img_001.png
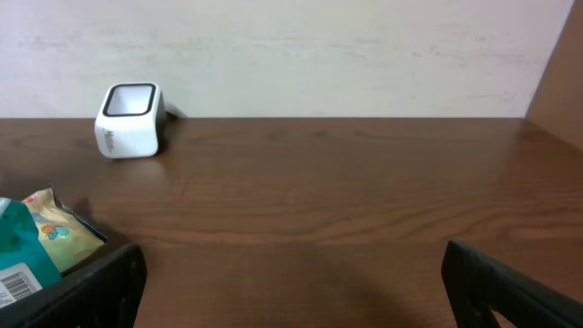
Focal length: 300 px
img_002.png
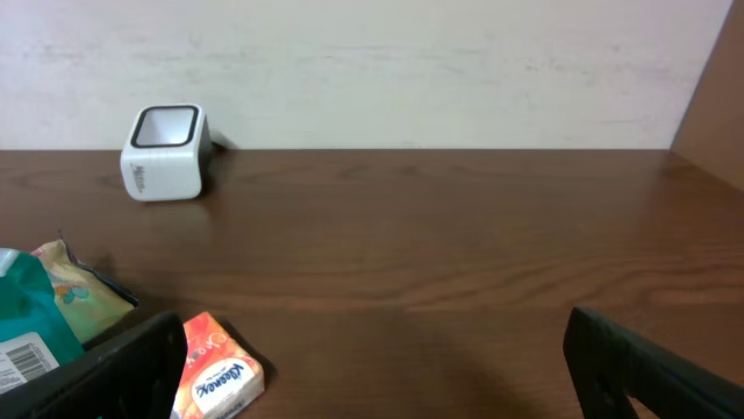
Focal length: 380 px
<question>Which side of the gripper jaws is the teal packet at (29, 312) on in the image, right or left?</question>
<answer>left</answer>
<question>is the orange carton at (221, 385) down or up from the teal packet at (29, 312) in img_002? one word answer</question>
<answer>down</answer>
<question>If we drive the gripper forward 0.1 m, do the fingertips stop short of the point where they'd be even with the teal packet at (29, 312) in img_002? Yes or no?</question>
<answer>No.</answer>
